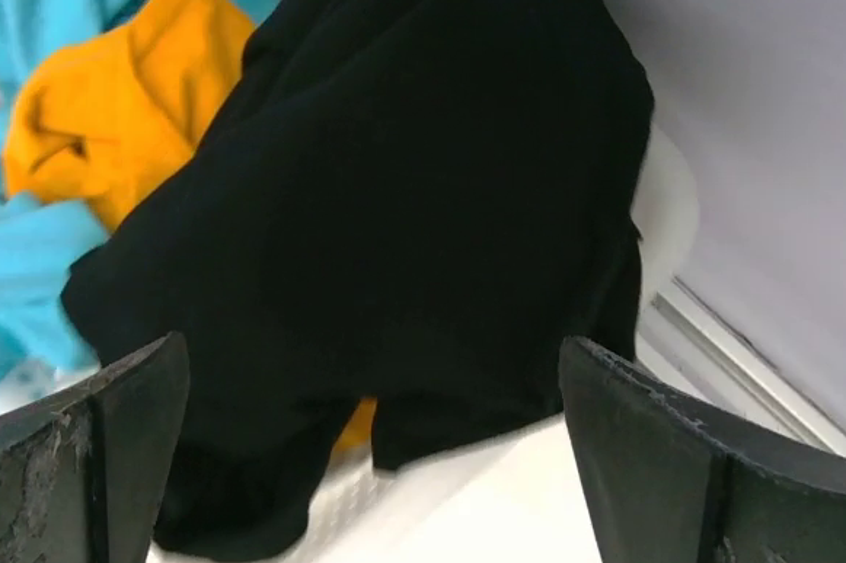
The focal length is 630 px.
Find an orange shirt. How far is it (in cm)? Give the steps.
Location: (123, 128)
Edge pixels: (29, 191), (232, 4)
Span in the image = sqrt((232 - 29)**2 + (191 - 4)**2) = 276 px
Real span ~ 11.7 cm
Distance = focal length * real span / span in the image = 630 * 11.7 / 276 = 26.7 cm
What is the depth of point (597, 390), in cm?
12.2
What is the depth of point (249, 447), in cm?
22.5
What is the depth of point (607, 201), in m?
0.193
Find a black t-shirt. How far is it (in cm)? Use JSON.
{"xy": [412, 172], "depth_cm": 18.2}
